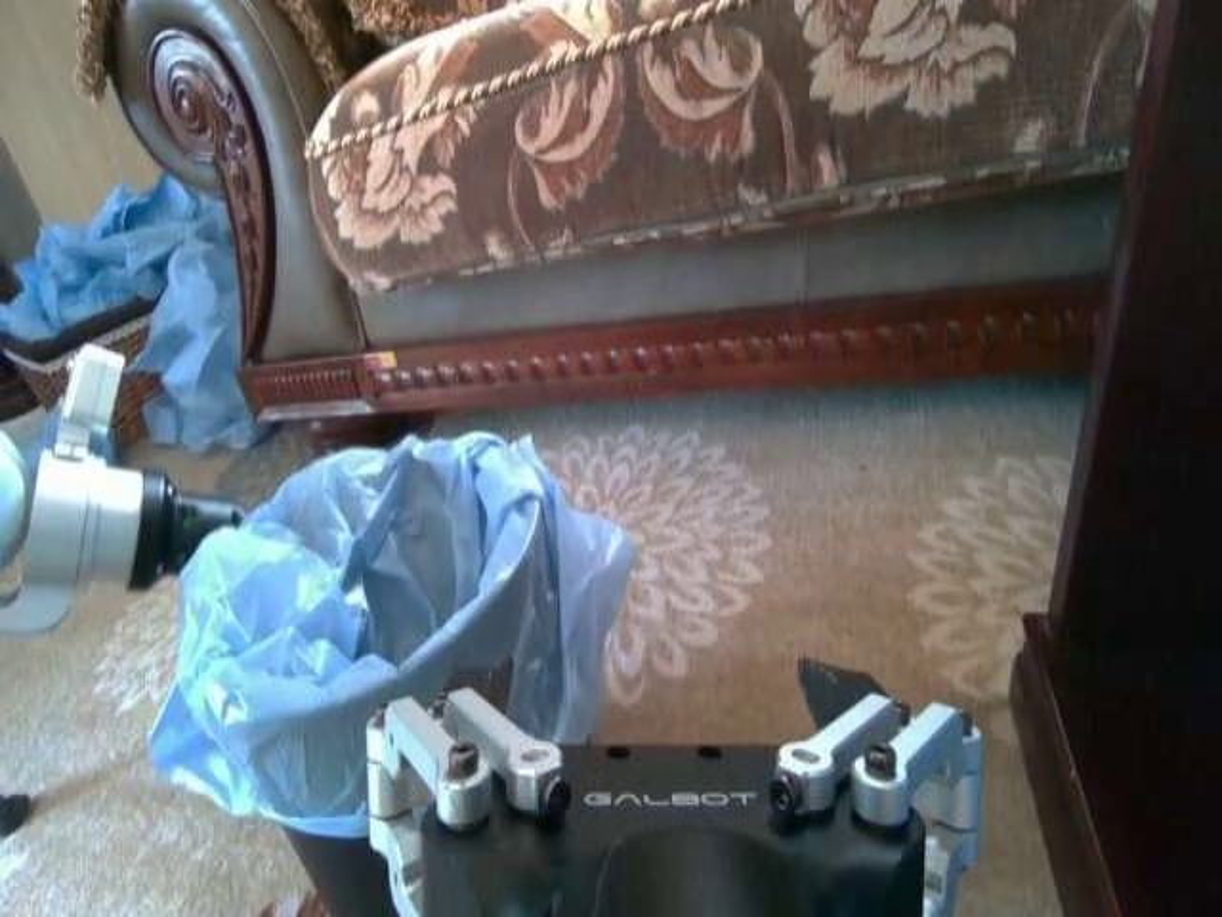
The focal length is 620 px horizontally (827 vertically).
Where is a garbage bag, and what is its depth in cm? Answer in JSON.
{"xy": [409, 564], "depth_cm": 44.7}
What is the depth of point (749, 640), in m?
0.663
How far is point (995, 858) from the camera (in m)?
0.468
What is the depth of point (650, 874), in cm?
11.2
